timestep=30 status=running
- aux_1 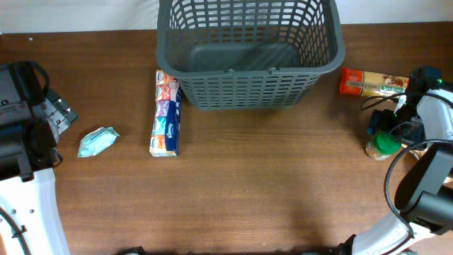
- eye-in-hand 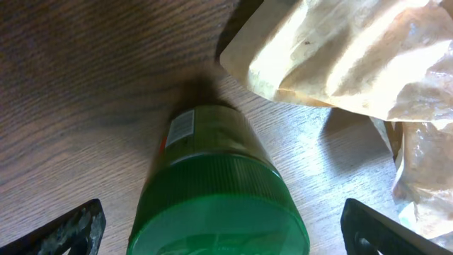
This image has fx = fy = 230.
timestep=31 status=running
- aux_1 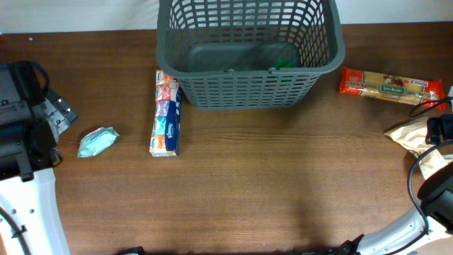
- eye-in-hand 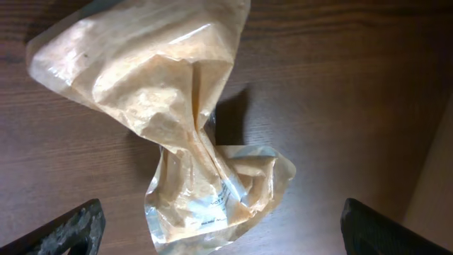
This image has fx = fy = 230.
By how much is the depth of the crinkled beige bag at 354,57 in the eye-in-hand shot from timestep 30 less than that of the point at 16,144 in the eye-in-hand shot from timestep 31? 7.0 centimeters.
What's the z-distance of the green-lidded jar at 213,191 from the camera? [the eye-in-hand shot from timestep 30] 7.1 centimeters.
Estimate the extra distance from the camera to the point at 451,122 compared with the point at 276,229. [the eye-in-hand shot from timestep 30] 3.5 centimeters.
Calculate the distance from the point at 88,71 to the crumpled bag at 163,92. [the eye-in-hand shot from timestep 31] 4.8 centimeters.
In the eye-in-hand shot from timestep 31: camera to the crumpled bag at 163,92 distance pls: 14.0 centimeters.
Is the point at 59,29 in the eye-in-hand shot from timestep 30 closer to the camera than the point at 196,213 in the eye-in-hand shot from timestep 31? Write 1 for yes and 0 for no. 1
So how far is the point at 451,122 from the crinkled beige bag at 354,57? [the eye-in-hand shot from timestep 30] 5.8 centimeters.
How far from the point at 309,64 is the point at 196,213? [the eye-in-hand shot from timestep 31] 14.9 centimeters.
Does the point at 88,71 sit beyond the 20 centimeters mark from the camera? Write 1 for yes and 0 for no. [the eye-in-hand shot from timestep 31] 0
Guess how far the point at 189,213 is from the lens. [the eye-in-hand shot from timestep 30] 7.0 centimeters.
